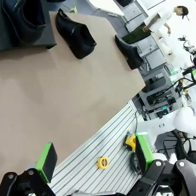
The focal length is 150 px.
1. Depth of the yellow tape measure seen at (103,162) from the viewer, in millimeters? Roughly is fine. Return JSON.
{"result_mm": 680}
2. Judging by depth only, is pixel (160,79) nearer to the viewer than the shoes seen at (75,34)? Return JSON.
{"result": false}
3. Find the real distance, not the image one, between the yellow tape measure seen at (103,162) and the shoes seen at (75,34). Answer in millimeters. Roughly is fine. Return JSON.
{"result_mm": 598}
